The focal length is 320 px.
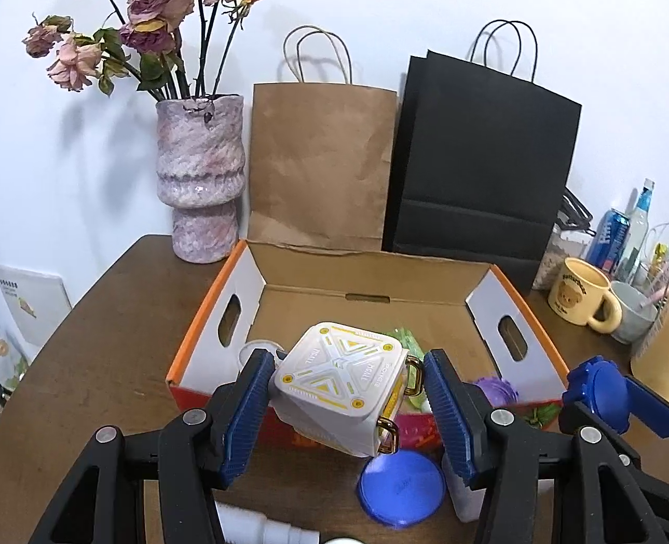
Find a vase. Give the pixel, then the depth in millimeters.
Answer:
(202,176), 371 millimeters

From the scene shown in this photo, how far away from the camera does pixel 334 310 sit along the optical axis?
1.272ft

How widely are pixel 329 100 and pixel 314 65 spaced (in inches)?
3.22

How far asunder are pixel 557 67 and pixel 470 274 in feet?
1.364

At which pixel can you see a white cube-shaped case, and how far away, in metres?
(340, 383), 0.104 metres

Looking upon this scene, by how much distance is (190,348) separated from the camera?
0.220m

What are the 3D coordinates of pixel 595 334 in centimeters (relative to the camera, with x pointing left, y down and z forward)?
(-41.6, 10.2, 37.9)

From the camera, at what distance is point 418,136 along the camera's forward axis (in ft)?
1.175

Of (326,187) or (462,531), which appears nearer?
(462,531)

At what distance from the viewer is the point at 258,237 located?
1.557ft

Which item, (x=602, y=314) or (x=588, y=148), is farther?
(x=588, y=148)

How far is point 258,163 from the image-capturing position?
0.438 m

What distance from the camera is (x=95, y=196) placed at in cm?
49.8

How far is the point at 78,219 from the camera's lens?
52.1 centimetres

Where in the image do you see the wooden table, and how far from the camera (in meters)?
(106, 357), 0.272 meters

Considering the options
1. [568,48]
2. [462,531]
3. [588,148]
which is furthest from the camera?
[588,148]

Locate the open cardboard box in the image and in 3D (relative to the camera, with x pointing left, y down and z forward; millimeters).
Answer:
(511, 306), at (-205, 40, 330)

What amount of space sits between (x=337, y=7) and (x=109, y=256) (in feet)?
2.096

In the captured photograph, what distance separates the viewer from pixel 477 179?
38.1 centimetres

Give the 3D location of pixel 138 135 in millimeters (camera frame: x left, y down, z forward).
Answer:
(344, -236, 446)

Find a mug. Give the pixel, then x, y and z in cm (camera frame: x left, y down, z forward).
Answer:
(581,293), at (-37.4, 3.3, 37.9)

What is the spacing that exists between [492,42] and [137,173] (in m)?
0.644

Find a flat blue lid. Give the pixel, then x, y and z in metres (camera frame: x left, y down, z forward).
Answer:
(400, 487), at (-0.046, 0.156, 0.190)
